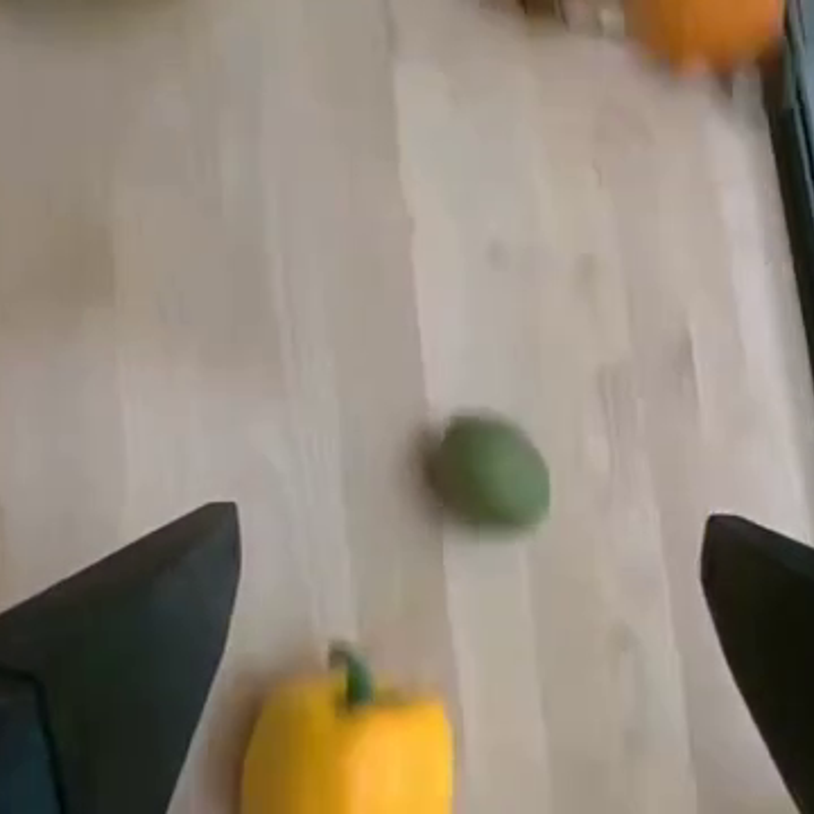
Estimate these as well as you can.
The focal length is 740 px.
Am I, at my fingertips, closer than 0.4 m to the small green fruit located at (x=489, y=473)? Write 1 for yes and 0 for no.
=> 1
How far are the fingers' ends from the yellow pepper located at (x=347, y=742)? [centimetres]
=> 17 cm
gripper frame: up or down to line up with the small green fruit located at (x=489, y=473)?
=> down
